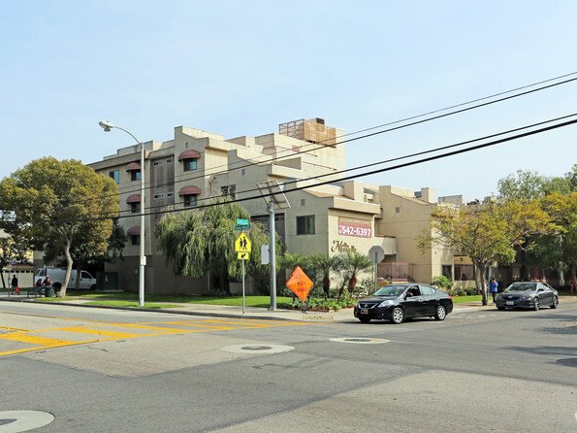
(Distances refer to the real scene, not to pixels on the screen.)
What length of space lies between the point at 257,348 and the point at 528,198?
151ft

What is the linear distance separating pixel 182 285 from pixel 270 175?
12613mm

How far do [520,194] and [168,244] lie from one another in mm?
33498

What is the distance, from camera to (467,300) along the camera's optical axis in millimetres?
36125

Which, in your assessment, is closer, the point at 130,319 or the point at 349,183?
the point at 130,319

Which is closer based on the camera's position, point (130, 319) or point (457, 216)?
point (130, 319)

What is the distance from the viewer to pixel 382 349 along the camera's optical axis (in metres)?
12.5

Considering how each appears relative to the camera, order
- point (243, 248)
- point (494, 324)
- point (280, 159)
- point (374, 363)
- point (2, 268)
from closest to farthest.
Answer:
point (374, 363) → point (494, 324) → point (243, 248) → point (280, 159) → point (2, 268)

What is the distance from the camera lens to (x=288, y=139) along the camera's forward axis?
53594 millimetres

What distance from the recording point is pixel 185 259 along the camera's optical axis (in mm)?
33984

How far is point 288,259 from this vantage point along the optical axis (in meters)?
33.8

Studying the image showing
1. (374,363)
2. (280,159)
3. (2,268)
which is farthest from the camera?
(2,268)

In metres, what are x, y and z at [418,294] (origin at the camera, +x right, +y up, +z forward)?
(4.89, -2.93, 20.86)

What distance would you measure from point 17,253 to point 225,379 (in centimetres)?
6059

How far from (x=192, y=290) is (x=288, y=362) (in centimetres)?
3393

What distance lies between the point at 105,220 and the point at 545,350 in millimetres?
34891

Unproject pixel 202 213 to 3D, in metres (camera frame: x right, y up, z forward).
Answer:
(-5.63, 0.22, 36.17)

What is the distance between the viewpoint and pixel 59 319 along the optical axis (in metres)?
21.1

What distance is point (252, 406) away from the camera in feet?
23.5

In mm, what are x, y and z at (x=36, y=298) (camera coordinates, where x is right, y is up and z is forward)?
(-17994, -5847, 39516)

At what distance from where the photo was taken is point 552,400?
7474 mm

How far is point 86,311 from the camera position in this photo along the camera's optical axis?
91.2 feet

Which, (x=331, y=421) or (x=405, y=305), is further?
(x=405, y=305)
